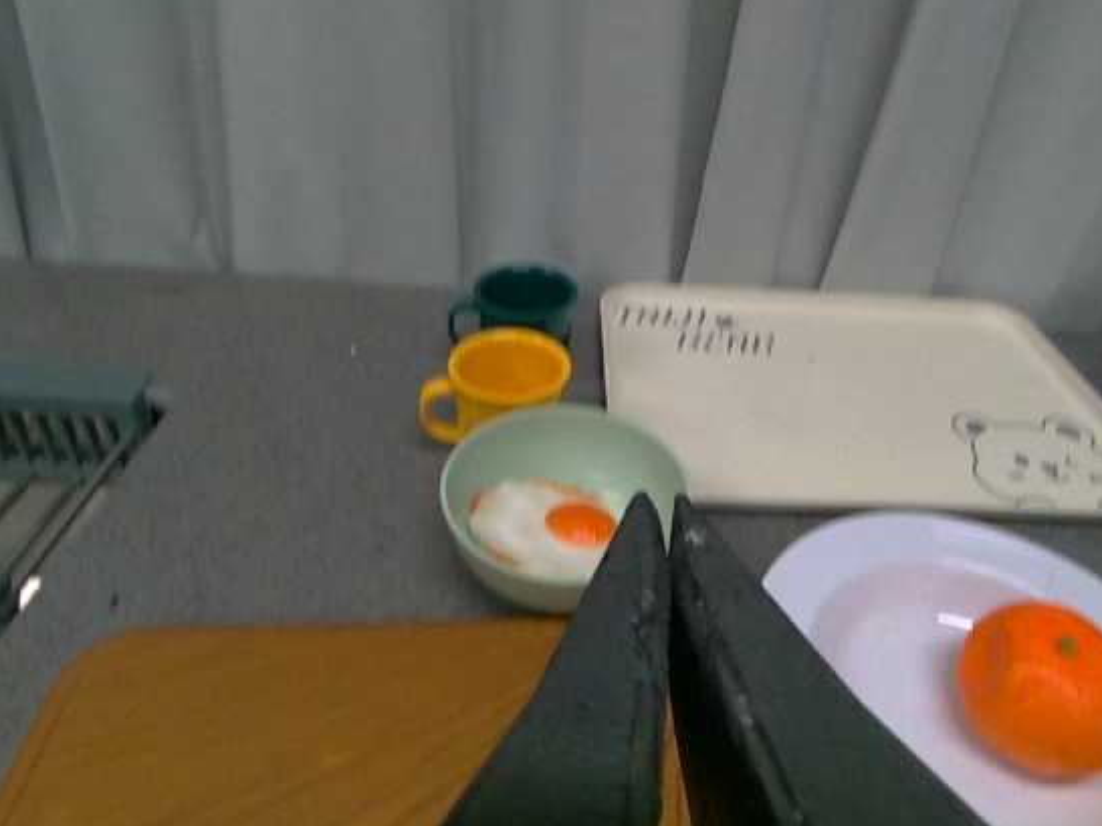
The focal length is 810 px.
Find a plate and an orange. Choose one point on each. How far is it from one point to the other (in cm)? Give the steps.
Plate: at (885, 588), depth ≈ 43.4 cm
Orange: at (1046, 681), depth ≈ 34.1 cm
Offset in the image plane ≈ 3.7 cm
Depth offset = 43.4 − 34.1 = 9.3 cm
Distance = √(offset in the image plane² + depth offset²) = √(3.7² + 9.3²) = 10.0 cm
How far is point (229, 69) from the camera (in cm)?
62.8
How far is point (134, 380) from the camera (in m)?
0.578
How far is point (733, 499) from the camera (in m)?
0.502
